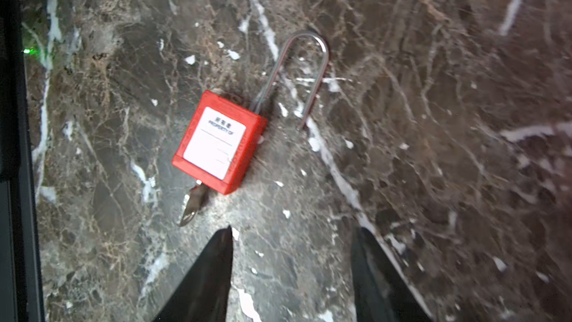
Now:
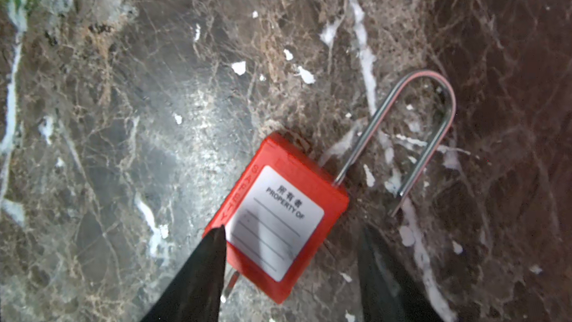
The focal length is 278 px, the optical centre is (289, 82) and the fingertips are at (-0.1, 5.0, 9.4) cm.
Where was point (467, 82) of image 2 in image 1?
[334, 34]
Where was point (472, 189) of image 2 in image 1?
[351, 102]
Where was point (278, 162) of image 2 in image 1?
[213, 103]
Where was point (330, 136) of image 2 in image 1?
[254, 89]
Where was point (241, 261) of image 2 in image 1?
[198, 172]
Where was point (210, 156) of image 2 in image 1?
[178, 121]
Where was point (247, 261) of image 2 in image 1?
[201, 171]
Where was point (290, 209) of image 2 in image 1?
[224, 130]
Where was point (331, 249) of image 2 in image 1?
[266, 166]
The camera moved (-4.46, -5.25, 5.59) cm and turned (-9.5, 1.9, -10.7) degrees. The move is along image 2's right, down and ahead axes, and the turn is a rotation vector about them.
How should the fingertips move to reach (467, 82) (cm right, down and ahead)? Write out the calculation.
In image 1: (334, 34)
Lens distortion: small
Without the rotation = (334, 34) rotated by (9.5, -1.9, 10.7) degrees = (339, -6)
Shift in x = 339 - 467 = -128 px
Pixels from centre = 339 - 289 = 50 px
Depth = (focal length · move right - pixels from centre · move ahead) / shift = (278 · (-4.46) - 50 · 5.59) / (-128) = (-1239.88 - 279.5) / (-128) = -1519.38 / (-128) = 11.9 cm
Right of the camera = (x - centre x) · depth / focal length = (467 - 289) · 11.9 / 278 = 7.6 cm
Down from the camera = (y - centre y) · depth / focal length = (82 - 82) · 11.9 / 278 = 0.0 cm
Offset = (right, down, depth) - fingertips = (7.6, 0.0, 11.9) - (-0.1, 5.0, 9.4) = (7.7, -5.0, 2.5) cm
Would closing now pinch that exact spot? no
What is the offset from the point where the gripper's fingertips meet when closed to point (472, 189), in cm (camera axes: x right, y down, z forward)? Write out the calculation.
In image 1: (351, 102)
Lens distortion: small
Without the rotation = (351, 102) rotated by (9.5, -1.9, 10.7) degrees = (341, 66)
Shift in x = 341 - 472 = -131 px
Pixels from centre = 341 - 289 = 52 px
Depth = (focal length · move right - pixels from centre · move ahead) / shift = (278 · (-4.46) - 52 · 5.59) / (-131) = (-1239.88 - 290.68) / (-131) = -1530.56 / (-131) = 11.7 cm
Right of the camera ≈ 7.7 cm
Down from the camera ≈ 4.2 cm
Offset = (right, down, depth) - fingertips = (7.7, 4.2, 11.7) - (-0.1, 5.0, 9.4) = (7.8, -0.8, 2.3) cm
Would closing now pinch that exact spot? no
